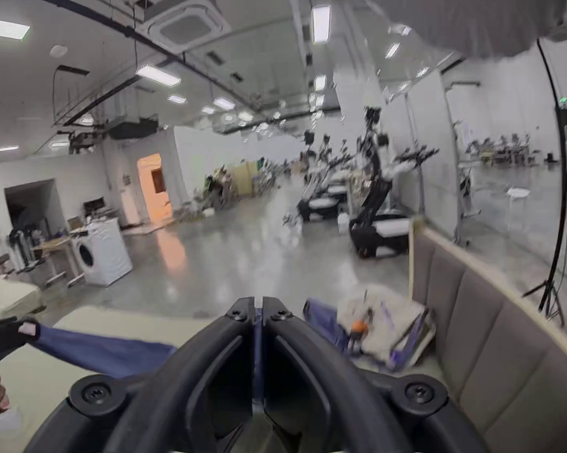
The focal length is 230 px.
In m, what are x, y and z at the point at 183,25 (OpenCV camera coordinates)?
(-1.258, -2.671, 2.042)

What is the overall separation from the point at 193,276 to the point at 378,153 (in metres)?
2.493

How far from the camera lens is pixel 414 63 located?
511.6cm

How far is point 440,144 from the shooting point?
198.3 cm

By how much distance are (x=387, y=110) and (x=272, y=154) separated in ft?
14.100

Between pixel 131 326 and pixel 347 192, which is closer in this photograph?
pixel 131 326

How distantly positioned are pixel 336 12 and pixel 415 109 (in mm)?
4481

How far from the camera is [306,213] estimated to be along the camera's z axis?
4036mm

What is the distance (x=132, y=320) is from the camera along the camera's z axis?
1.012m

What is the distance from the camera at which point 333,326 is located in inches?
31.15

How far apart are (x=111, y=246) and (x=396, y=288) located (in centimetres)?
342.2

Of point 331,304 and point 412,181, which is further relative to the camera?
point 412,181

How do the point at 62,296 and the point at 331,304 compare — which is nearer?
the point at 331,304

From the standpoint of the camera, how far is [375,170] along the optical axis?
86.50 inches

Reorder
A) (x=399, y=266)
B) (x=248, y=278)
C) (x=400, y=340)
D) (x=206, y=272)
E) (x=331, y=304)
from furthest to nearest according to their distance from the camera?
(x=206, y=272) > (x=248, y=278) > (x=399, y=266) > (x=331, y=304) > (x=400, y=340)

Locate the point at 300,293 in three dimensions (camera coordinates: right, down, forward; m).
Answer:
(0.158, 0.598, 2.009)

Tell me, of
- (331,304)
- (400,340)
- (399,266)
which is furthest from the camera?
(399,266)

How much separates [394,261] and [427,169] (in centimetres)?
127.3

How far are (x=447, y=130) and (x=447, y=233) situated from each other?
3.776ft

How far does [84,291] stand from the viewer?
2.333 metres

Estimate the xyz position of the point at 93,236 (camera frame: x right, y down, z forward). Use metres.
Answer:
(-2.445, 0.189, 2.295)

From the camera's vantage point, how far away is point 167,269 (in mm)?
2937

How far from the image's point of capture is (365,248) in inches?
90.16
